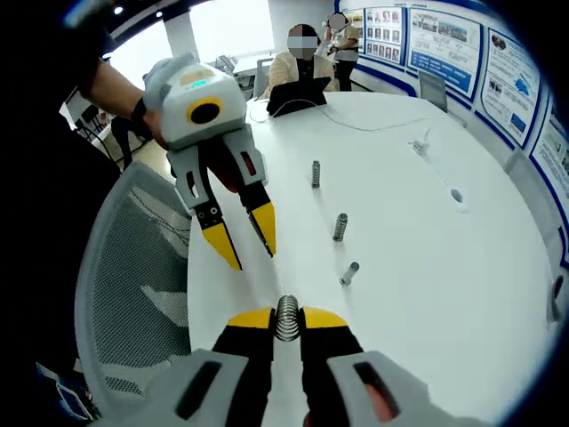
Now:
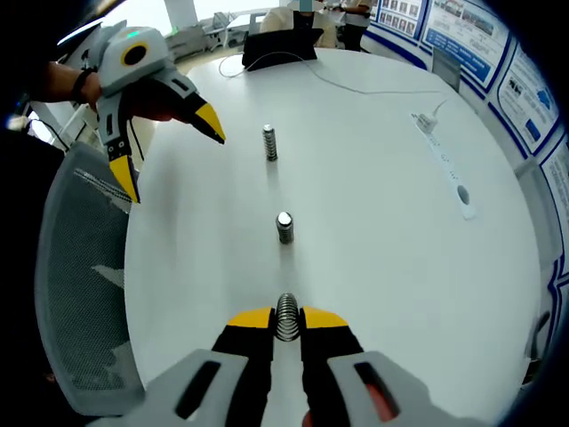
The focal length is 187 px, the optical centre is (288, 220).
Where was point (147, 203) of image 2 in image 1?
hidden
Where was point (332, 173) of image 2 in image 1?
[358, 194]
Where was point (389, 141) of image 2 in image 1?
[395, 167]
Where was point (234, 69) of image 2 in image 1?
[261, 115]
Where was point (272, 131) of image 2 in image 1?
[317, 164]
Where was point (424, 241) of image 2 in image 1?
[431, 233]
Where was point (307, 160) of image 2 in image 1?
[339, 186]
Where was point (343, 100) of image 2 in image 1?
[355, 138]
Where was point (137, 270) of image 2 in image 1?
[202, 277]
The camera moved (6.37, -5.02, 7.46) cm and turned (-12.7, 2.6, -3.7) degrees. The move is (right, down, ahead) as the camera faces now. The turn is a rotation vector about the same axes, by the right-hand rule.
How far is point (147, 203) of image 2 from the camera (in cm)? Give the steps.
Match in image 1: hidden, so can't triangulate
Depth ≈ 23.6 cm
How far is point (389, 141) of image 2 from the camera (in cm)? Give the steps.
Match in image 1: (395, 167)
Lens distortion: too large to triangulate
Depth ≈ 27.2 cm
